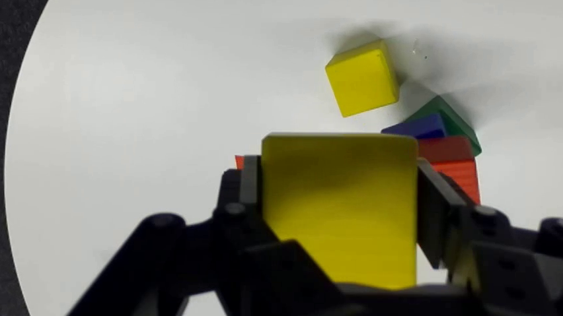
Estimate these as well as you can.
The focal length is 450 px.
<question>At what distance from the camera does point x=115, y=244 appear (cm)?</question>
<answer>Roughly 61.1 centimeters.</answer>
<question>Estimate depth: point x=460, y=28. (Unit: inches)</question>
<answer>Roughly 15.8 inches.</answer>
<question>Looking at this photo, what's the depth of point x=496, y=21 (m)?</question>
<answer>Roughly 0.392 meters.</answer>
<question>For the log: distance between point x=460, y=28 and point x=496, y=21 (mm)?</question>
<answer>Roughly 28 millimeters.</answer>
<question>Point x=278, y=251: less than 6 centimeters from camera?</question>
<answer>No.</answer>
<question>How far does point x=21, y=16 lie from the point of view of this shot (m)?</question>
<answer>Roughly 1.353 meters.</answer>
